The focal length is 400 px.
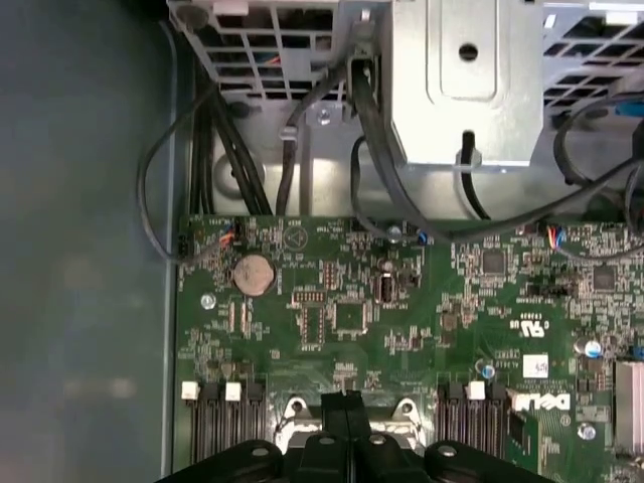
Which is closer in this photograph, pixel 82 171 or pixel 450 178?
pixel 82 171

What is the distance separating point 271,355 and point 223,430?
0.04 m

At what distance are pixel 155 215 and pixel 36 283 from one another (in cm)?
8.0

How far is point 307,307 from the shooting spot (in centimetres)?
20.4

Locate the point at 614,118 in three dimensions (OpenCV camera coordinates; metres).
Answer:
(0.165, -0.071, 0.221)

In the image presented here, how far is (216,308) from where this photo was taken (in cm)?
20.3

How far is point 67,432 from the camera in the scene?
4.75 inches

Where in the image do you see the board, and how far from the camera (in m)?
(352, 283), 0.204 m

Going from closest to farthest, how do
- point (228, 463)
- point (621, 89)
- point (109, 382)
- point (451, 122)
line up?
point (228, 463) < point (451, 122) < point (109, 382) < point (621, 89)

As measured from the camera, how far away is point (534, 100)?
0.12 meters

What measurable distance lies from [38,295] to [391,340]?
152 millimetres

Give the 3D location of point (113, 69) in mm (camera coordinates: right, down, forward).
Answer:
(-75, -63, 143)

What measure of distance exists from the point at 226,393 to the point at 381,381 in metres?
0.08

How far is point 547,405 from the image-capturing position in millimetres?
203

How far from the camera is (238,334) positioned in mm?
203

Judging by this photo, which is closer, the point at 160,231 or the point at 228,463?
the point at 228,463

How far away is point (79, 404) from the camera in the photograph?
0.415 ft

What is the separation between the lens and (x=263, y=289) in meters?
0.20
